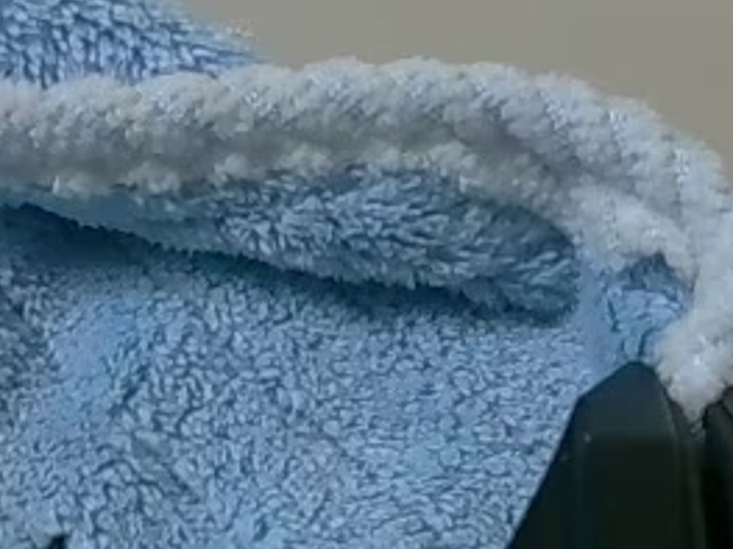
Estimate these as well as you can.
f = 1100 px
| depth of the white edging @ x=235, y=121 | 0.097 m. |
| the surface at x=62, y=193 depth value | 0.104 m. |
| the surface at x=277, y=260 distance to camera | 0.106 m. |
| depth of the surface at x=675, y=285 | 0.092 m. |
| line length the white edging @ x=235, y=121 to the surface at x=319, y=263 | 0.016 m. |
